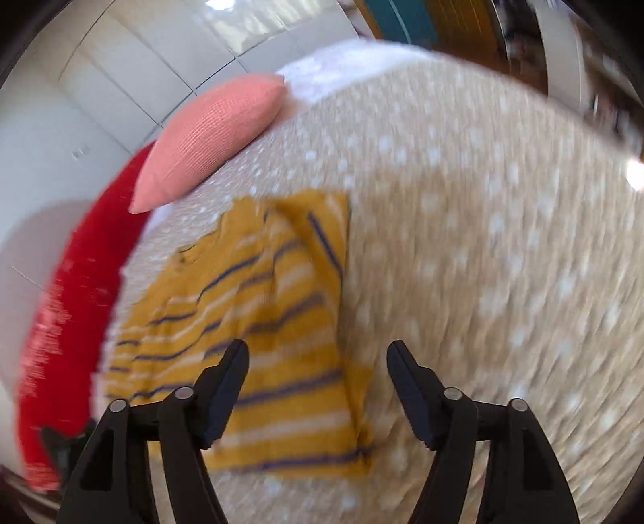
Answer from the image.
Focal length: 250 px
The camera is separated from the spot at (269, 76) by 35.9 cm.
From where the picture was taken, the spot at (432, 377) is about 7.8 cm away.
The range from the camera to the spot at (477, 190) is 16.9 cm.
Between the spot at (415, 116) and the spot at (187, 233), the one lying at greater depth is the spot at (187, 233).
